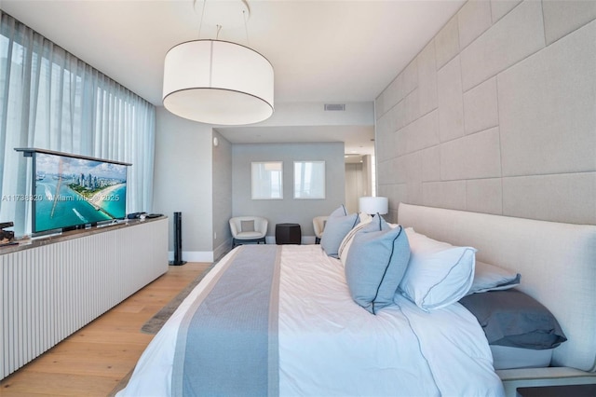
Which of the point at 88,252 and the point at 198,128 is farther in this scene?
the point at 198,128

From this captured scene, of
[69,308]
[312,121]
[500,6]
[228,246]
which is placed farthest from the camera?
[228,246]

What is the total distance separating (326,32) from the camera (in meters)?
2.24

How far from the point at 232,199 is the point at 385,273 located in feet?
15.6

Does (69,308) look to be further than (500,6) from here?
Yes

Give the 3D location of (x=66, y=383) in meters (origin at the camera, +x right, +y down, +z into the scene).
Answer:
(-1.51, 1.21, 1.55)

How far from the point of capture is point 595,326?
103 centimetres

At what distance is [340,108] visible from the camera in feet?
13.5

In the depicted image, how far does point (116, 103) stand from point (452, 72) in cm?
401

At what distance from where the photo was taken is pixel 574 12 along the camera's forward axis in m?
1.15

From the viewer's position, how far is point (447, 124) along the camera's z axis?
6.91ft

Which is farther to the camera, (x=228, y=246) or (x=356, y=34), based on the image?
(x=228, y=246)

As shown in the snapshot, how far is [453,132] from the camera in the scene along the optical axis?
79.7 inches

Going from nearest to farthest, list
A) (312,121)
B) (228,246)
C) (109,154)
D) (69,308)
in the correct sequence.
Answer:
1. (69,308)
2. (109,154)
3. (312,121)
4. (228,246)

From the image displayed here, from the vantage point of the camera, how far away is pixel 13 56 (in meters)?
2.04

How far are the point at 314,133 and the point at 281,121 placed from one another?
2.73 ft

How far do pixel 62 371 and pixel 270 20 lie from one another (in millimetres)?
3120

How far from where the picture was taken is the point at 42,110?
227 cm

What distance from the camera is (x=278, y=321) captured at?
3.79 ft

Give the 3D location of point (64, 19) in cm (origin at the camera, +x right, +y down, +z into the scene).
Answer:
(-202, -156, 206)

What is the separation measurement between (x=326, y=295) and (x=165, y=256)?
3055mm

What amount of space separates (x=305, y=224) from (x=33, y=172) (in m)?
4.51

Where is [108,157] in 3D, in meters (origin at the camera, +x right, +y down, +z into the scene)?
(-2.46, -0.54, 3.07)
